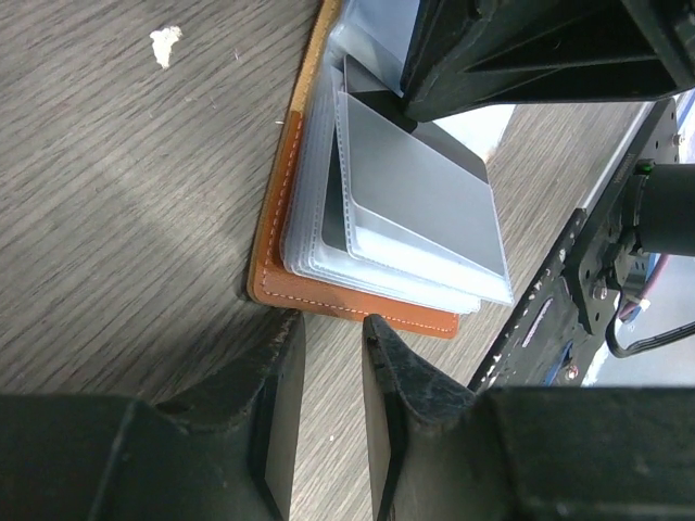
### So which is further, the white crumb @ [165, 43] or the black base rail @ [583, 272]?
the black base rail

### Looking at this photo, what's the depth of the point at [682, 178]?
11.9 inches

### Determine whether the point at [516, 363] is positioned farther from the camera than the point at [667, 314]. Write 1 for yes and 0 for no.
0

### Is the point at [662, 249] more remote from the camera than the point at [342, 486]? Write 1 for yes and 0 for no.
1

### Estimate how far the white crumb @ [165, 43] lies from the black base rail @ [583, 272] in the physical scene.
10.5 inches

### distance from camera to the point at [121, 144]?
4.3 inches

### So how far away from us is the point at [15, 183] in this picture?
3.8 inches

